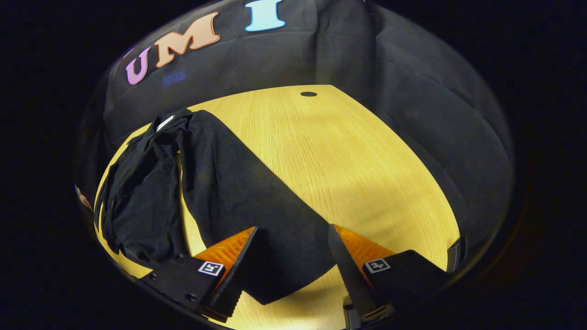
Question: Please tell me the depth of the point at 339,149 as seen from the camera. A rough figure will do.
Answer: About 0.22 metres

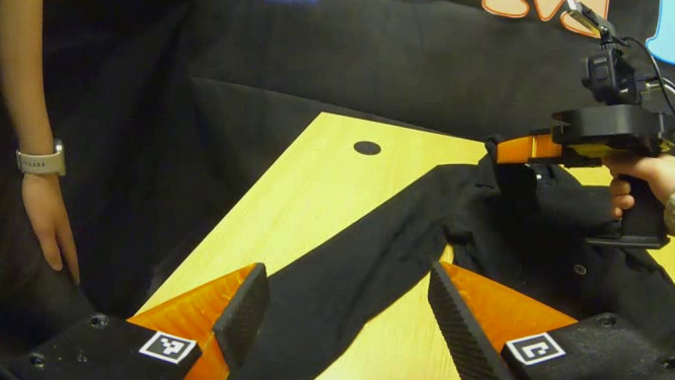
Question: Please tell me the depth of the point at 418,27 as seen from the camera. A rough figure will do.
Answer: About 0.65 metres

